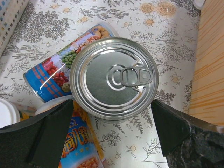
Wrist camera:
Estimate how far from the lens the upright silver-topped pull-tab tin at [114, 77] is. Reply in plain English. The upright silver-topped pull-tab tin at [114, 77] sits 13.5 centimetres from the camera.
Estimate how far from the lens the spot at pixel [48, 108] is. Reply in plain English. The spot at pixel [48, 108] sits 16.6 centimetres from the camera.
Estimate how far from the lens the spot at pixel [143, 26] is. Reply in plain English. The spot at pixel [143, 26] sits 28.1 centimetres from the camera.
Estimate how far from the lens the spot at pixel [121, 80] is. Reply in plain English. The spot at pixel [121, 80] sits 13.3 centimetres from the camera.
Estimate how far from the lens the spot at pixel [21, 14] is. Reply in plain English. The spot at pixel [21, 14] sits 27.8 centimetres from the camera.
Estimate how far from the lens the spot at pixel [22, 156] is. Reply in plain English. The spot at pixel [22, 156] sits 6.9 centimetres from the camera.
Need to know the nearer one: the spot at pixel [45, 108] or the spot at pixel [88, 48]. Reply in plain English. Between the spot at pixel [45, 108] and the spot at pixel [88, 48], the one closer to the camera is the spot at pixel [88, 48].
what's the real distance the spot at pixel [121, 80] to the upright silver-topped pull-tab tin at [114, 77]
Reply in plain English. From the spot at pixel [121, 80] to the upright silver-topped pull-tab tin at [114, 77] it is 0.8 centimetres.
